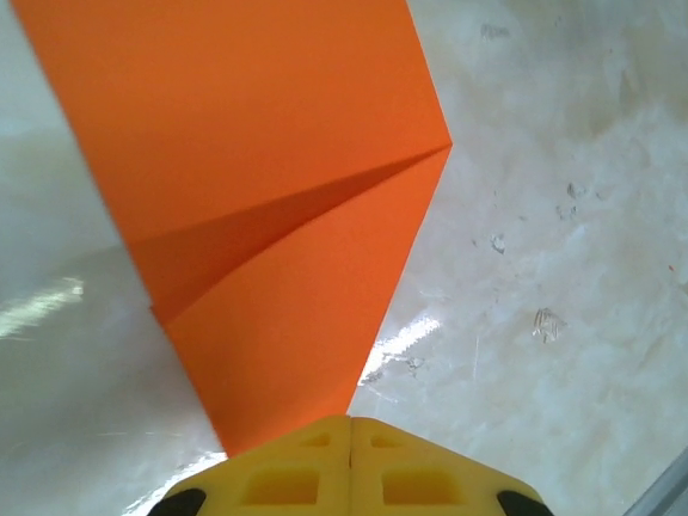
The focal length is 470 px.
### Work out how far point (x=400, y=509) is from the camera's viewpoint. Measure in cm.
5.9

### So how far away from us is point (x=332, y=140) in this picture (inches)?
5.9

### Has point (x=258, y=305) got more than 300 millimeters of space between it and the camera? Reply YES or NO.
NO

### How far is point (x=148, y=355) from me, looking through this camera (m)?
0.130

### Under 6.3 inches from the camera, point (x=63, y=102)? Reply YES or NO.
YES

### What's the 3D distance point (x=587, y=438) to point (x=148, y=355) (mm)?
182

